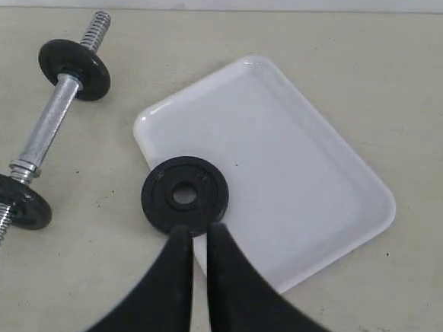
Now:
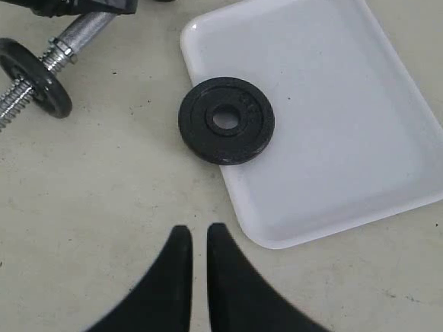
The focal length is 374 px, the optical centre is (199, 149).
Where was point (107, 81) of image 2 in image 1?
[71, 180]
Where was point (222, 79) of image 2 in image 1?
[175, 159]
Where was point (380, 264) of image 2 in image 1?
[348, 302]
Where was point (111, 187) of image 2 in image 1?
[88, 282]
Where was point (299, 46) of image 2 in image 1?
[237, 118]
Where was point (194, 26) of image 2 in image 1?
[143, 117]
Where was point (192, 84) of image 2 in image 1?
[150, 168]
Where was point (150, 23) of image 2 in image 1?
[104, 122]
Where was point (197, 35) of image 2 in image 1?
[147, 125]
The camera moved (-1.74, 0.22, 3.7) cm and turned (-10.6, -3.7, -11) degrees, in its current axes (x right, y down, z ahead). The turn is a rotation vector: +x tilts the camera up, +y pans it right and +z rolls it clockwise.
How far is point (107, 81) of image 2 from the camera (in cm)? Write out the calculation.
Match in image 1: (71, 180)
Lens distortion: small
Without the rotation = (71, 180) rotated by (10.6, 3.7, 11) degrees = (100, 89)
Shift in y = 89 - 81 = 8 px, too small to triangulate
Depth by eye ~ 41.7 cm
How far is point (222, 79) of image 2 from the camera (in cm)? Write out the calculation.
Match in image 1: (175, 159)
Lens distortion: small
Without the rotation = (175, 159) rotated by (10.6, 3.7, 11) degrees = (204, 87)
Shift in x = 204 - 222 = -18 px
Pixels from centre = 204 - 199 = 5 px
Depth = (focal length * move right - pixels from centre * move ahead) / shift = (374 * (-1.74) - 5 * 3.7) / (-18) = (-650.76 - 18.5) / (-18) = -669.26 / (-18) = 37.2 cm
